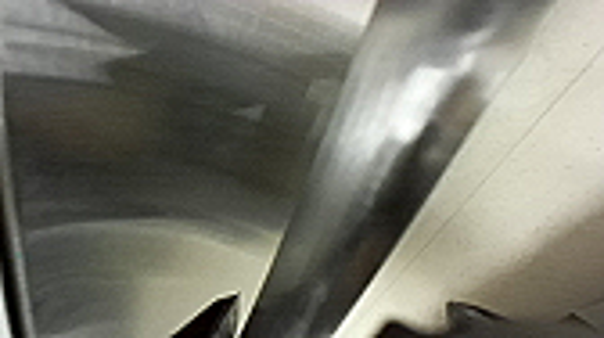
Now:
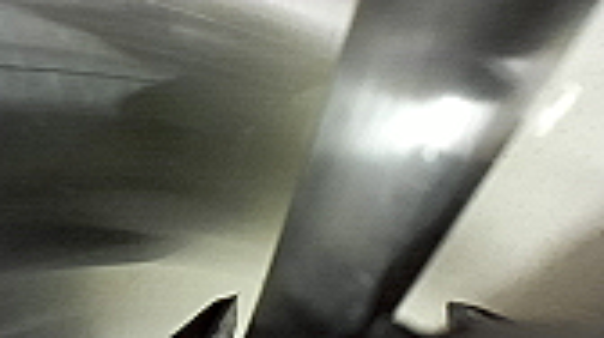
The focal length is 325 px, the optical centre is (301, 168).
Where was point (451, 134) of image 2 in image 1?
moved
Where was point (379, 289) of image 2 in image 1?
on the gripper
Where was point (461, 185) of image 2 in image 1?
on the gripper
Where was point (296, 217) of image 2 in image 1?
on the gripper
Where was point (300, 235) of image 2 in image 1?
on the gripper
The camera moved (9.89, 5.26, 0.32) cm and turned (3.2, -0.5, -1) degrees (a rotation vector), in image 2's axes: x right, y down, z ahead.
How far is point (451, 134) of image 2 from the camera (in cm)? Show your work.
Match in image 1: it moved, so can't triangulate
Depth by eye ≈ 6.3 cm
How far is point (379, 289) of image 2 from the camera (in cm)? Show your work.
Match in image 1: it moves with the camera, so can't triangulate
Depth by eye ≈ 7.9 cm
